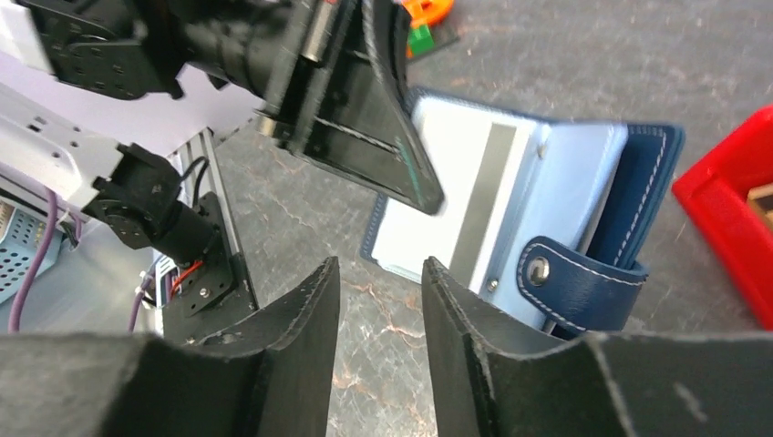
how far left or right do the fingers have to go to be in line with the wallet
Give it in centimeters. right 6.0
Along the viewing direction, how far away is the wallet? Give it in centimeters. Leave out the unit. 13.4
